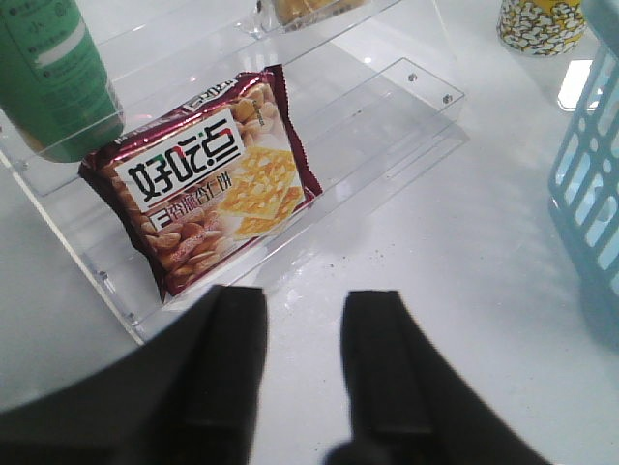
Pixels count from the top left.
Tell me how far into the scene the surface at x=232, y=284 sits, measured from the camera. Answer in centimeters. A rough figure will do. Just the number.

37

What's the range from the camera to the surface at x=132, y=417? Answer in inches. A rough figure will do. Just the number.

3

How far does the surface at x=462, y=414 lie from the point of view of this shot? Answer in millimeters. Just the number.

74

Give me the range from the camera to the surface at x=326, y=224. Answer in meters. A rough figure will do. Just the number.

0.40

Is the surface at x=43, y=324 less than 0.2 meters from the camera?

no

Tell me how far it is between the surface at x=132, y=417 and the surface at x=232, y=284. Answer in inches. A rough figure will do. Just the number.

12

